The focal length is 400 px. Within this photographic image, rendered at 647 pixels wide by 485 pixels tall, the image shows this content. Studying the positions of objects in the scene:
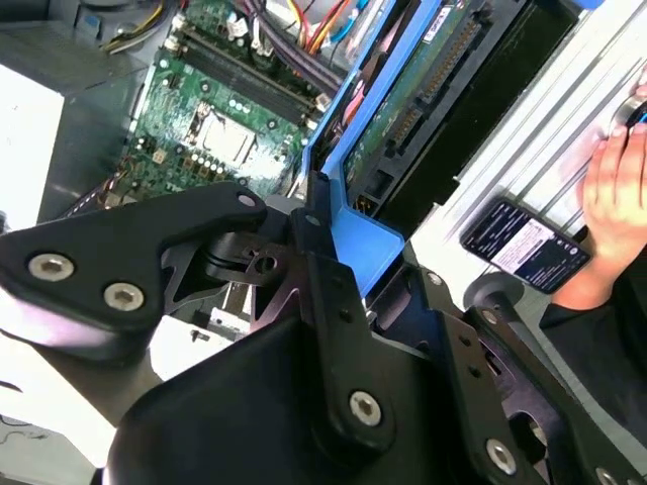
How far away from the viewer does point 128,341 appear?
6.4 cm

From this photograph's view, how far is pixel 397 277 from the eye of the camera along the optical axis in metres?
0.133

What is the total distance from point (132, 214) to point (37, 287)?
0.027m

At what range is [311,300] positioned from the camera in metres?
0.083

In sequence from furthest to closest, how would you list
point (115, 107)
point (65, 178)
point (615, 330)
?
1. point (615, 330)
2. point (115, 107)
3. point (65, 178)

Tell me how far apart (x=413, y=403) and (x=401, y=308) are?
0.049 meters

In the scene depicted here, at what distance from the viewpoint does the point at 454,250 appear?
512 mm

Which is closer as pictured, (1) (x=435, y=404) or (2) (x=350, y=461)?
(2) (x=350, y=461)

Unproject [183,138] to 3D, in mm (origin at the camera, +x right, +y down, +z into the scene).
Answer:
(-148, -108, 424)

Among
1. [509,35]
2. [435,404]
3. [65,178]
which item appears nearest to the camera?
[435,404]

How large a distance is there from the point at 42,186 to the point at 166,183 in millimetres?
155

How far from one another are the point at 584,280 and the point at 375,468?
58.6cm

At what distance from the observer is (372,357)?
76 mm

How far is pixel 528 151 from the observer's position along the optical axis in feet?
1.458

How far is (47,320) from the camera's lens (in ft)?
0.199

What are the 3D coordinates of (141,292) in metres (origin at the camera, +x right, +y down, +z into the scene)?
(-0.032, 0.009, 0.069)

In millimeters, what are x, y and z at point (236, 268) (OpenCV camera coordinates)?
(-23, 8, 108)

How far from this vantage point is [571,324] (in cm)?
60.2

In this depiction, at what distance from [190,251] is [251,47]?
0.319 m

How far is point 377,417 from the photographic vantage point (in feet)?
0.214

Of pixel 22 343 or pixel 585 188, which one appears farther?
pixel 585 188

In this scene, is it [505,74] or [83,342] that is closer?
[83,342]

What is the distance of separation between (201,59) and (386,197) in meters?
0.326
